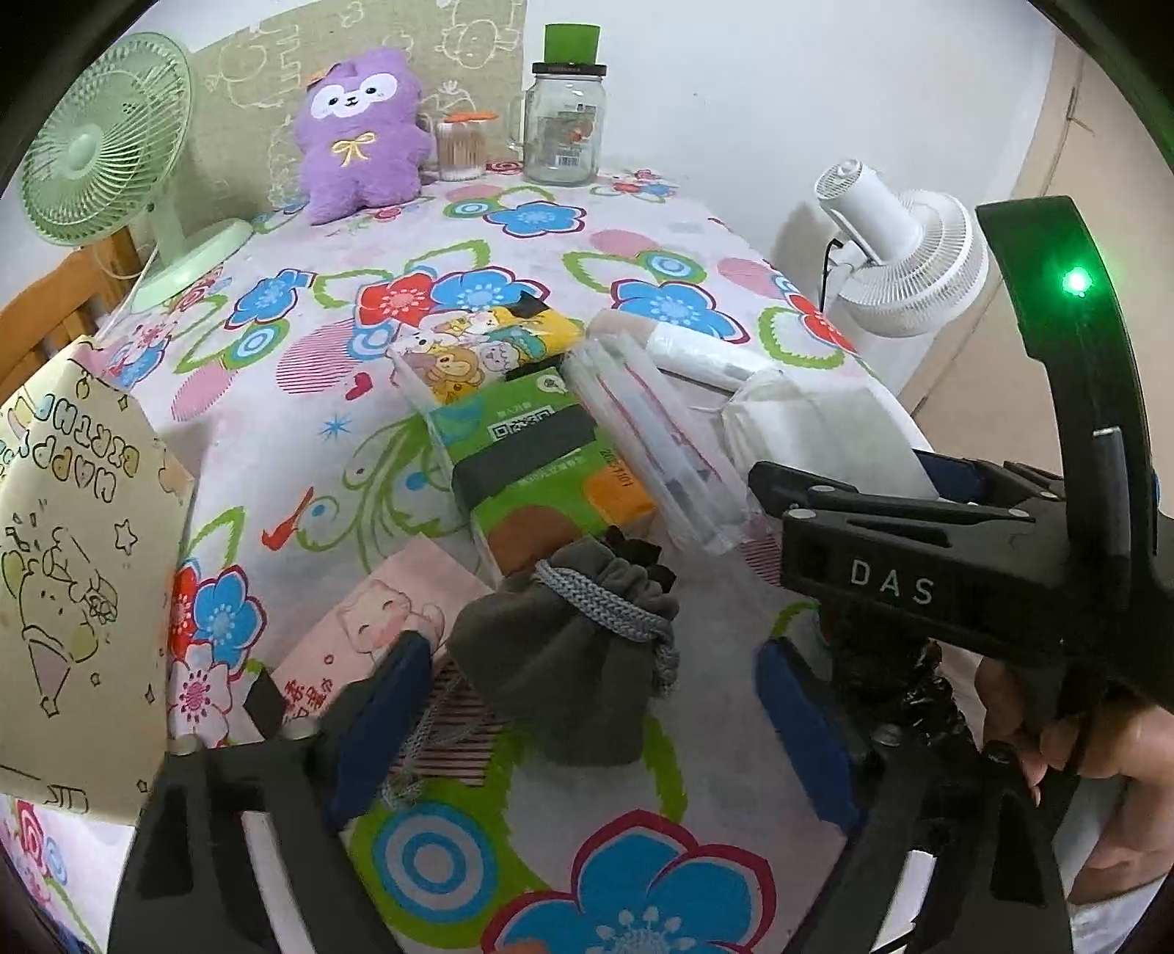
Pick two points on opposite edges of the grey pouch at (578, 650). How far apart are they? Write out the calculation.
Actual size ≈ 4.9 cm
Opposite edges: (517, 723), (646, 570)
Size in pixels = sqrt((646 - 517)^2 + (723 - 570)^2) = 200 px
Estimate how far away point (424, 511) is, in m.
0.16
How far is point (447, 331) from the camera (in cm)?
17.8
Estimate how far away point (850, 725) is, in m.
0.07
